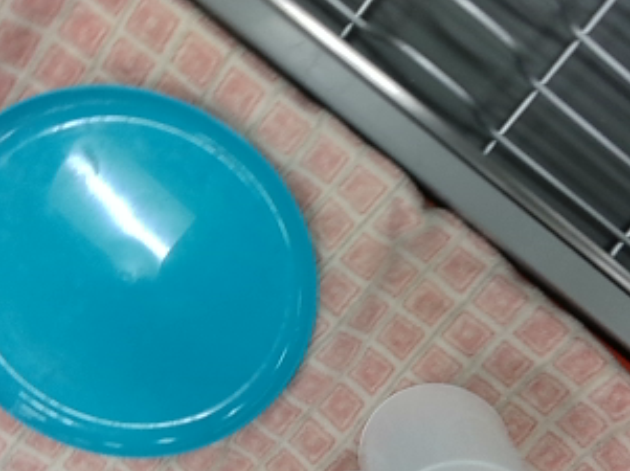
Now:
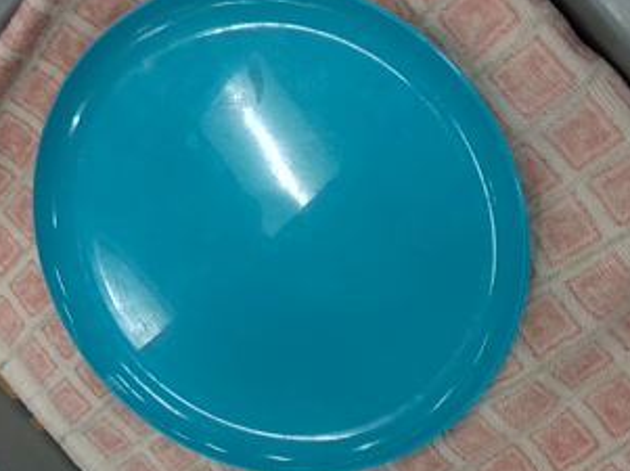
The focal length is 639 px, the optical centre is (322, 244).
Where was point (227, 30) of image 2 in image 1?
[61, 128]
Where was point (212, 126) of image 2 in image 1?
[64, 198]
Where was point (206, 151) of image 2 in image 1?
[63, 218]
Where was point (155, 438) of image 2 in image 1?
[67, 456]
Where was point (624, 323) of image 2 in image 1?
[387, 279]
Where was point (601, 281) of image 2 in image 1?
[362, 253]
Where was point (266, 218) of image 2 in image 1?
[122, 259]
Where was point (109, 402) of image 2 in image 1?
[22, 436]
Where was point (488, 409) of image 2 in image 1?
[314, 360]
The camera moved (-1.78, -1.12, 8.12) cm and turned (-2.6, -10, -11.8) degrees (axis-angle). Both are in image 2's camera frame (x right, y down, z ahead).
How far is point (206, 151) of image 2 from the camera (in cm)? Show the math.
In image 1: (63, 218)
Lens distortion: small
Without the rotation = (63, 218) rotated by (2.6, 10, 11.8) degrees = (197, 152)
Shift in x = 197 - 206 = -9 px, too small to triangulate
Depth by eye: about 22.1 cm
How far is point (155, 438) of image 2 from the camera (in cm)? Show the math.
In image 1: (67, 456)
Lens distortion: small
Without the rotation = (67, 456) rotated by (2.6, 10, 11.8) degrees = (159, 372)
Shift in y = 372 - 438 = -66 px
Pixels from centre = 372 - 244 = 128 px
Depth = (focal length * move down - pixels from centre * move ahead) / shift = (639 * (-1.12) - 128 * 8.12) / (-66) = (-715.68 - 1039.36) / (-66) = -1755.04 / (-66) = 26.6 cm
